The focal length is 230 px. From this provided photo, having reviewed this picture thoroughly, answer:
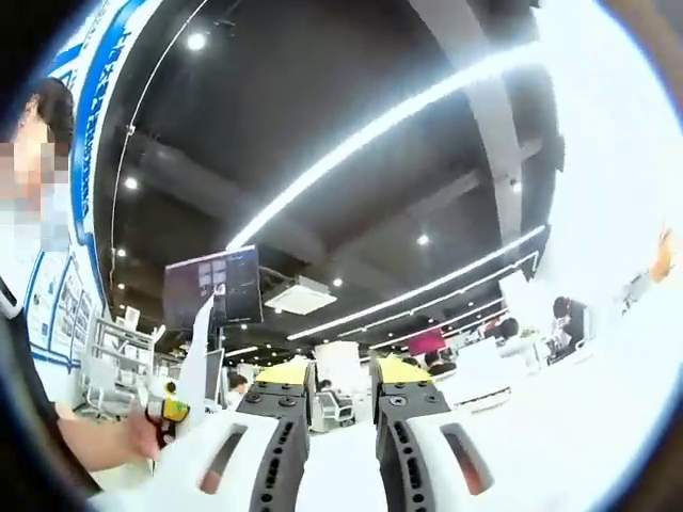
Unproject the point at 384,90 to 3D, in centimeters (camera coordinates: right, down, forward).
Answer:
(40.8, -161.2, 166.6)

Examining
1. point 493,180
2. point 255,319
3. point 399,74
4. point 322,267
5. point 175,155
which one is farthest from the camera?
point 322,267

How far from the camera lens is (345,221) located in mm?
2934

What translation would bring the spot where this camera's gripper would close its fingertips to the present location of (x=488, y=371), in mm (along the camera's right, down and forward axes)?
(537, 366, 505)

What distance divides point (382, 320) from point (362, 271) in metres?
2.411

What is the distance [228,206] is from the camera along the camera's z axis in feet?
7.970

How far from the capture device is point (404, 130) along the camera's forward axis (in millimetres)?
1988

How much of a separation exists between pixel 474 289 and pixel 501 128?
173.36 inches

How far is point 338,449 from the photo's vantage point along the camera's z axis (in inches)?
20.22

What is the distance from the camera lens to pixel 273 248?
3150mm

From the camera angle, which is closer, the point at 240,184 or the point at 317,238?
the point at 240,184

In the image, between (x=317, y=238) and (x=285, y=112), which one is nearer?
(x=285, y=112)

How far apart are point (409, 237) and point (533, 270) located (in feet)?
15.158

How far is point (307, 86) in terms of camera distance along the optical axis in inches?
62.49

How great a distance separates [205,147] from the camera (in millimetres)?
1846

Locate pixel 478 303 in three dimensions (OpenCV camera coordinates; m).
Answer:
(3.944, 1.271, 5.544)

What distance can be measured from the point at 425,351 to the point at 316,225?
2332mm

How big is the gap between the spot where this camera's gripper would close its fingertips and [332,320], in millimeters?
5383

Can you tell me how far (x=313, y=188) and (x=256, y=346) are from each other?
464.9 cm

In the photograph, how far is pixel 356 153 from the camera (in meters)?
2.188

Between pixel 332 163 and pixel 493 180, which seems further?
pixel 493 180

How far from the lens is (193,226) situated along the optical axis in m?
2.532

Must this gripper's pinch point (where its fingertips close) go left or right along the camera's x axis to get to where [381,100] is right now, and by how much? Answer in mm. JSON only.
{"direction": "right", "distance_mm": 374}

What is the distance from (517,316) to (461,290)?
5.300 feet

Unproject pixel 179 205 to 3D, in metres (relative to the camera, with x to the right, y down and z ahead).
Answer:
(-2.024, -0.677, 2.222)

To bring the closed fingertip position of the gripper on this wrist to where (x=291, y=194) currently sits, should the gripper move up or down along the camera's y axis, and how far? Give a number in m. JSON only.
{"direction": "up", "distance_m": 0.636}

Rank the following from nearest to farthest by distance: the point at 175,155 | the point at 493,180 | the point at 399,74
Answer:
1. the point at 399,74
2. the point at 175,155
3. the point at 493,180
